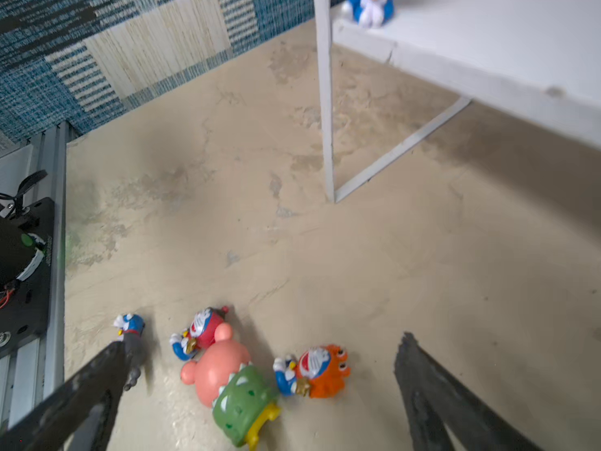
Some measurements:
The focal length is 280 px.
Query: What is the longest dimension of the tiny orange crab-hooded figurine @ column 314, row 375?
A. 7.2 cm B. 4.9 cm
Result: B. 4.9 cm
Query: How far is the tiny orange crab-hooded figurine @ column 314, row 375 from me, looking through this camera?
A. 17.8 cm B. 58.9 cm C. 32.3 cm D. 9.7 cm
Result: A. 17.8 cm
